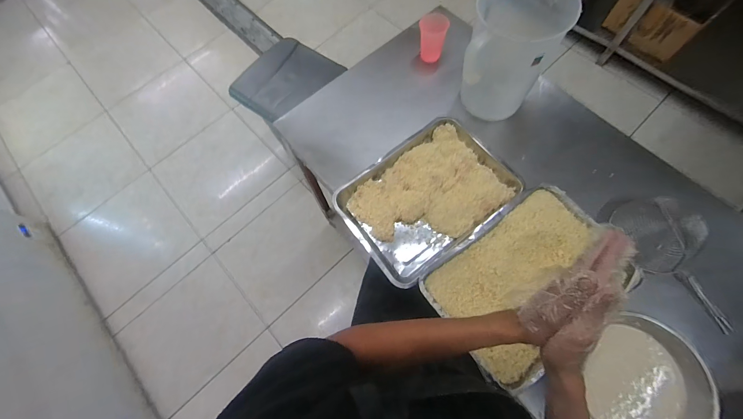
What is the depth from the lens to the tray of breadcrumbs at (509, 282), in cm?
65.9
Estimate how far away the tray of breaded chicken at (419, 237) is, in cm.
75.8
